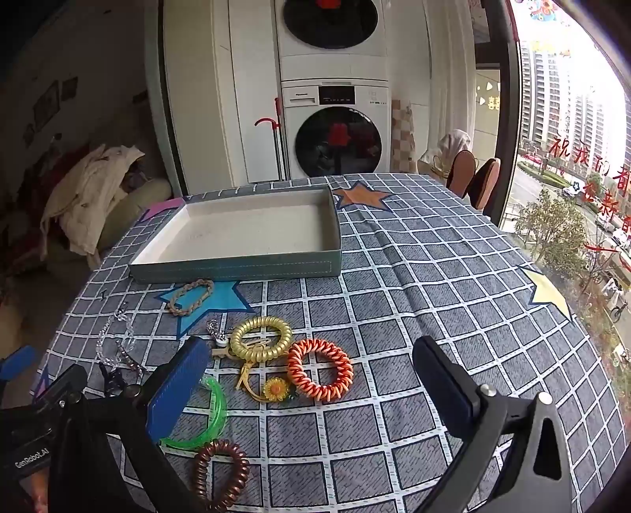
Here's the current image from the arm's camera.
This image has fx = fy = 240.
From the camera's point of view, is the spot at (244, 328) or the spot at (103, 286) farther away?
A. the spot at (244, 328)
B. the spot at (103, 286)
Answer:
B
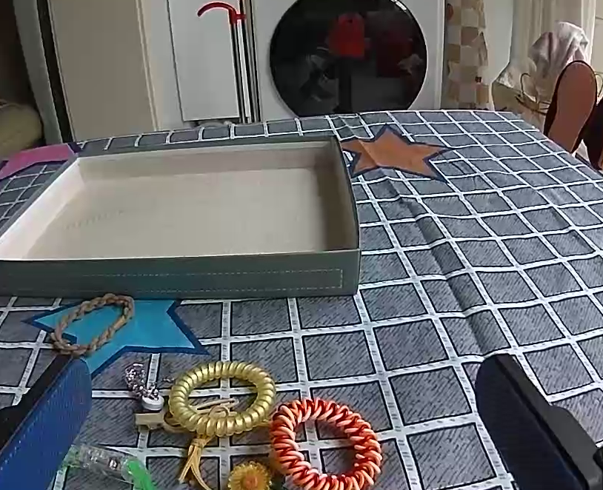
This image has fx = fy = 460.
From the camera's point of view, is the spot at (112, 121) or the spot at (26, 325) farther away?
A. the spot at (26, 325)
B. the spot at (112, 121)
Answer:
B
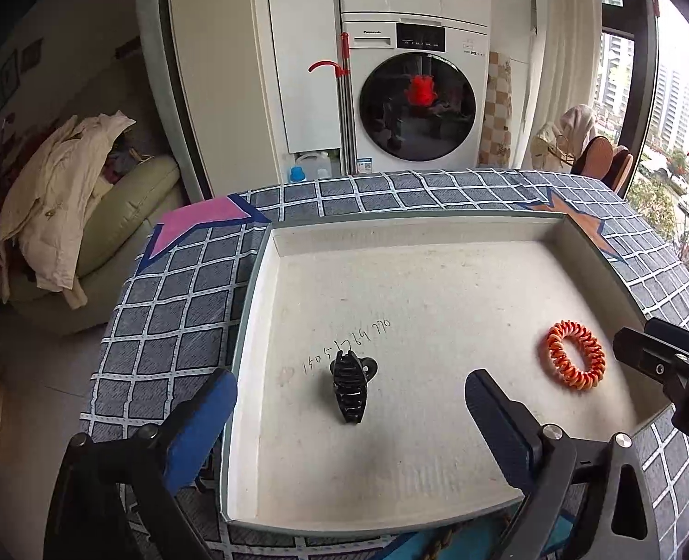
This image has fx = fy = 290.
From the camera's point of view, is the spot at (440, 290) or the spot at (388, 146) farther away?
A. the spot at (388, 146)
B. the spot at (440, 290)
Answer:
A
